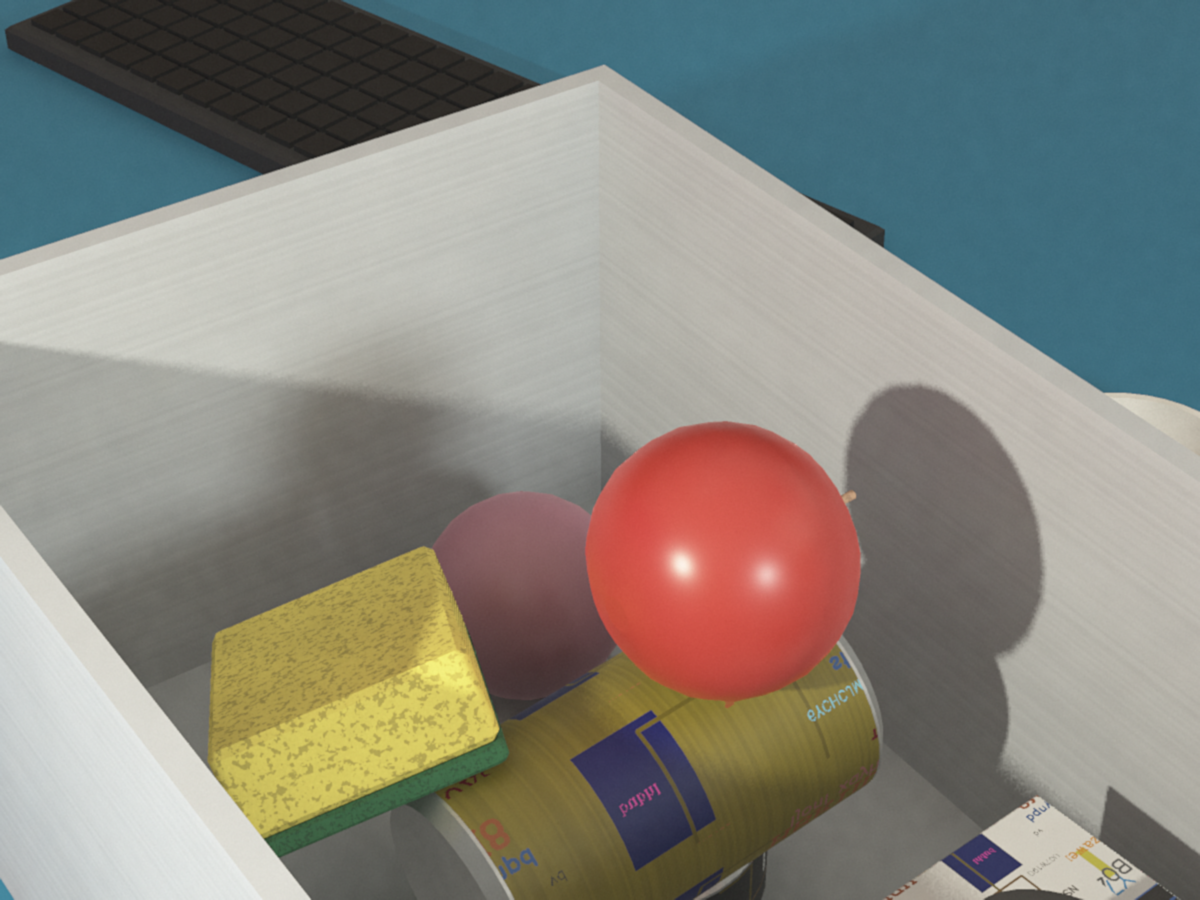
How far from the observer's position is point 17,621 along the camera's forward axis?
549 mm

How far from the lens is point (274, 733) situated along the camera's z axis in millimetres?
565

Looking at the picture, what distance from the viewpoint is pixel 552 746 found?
0.584m

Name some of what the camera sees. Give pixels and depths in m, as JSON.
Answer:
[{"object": "can", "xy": [643, 788], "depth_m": 0.580}, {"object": "sponge", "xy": [349, 703], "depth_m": 0.566}]

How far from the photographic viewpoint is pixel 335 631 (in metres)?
0.621

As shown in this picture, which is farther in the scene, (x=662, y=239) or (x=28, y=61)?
(x=28, y=61)

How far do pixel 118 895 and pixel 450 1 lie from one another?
27.43 inches

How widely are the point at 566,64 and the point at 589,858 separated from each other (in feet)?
2.010

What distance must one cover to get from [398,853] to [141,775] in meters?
0.126

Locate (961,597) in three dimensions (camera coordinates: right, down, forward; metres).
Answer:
(0.105, 0.043, 0.663)

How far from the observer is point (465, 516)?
2.377 ft

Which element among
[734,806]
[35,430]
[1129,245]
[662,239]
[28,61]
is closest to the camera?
[734,806]

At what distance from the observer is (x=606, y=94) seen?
731 mm

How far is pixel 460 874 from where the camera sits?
1.880ft

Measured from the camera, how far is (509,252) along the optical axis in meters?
0.747

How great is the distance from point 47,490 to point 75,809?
14.6 centimetres

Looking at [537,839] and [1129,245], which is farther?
[1129,245]

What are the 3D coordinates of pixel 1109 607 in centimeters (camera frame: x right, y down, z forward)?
(13.5, 4.2, 60.8)
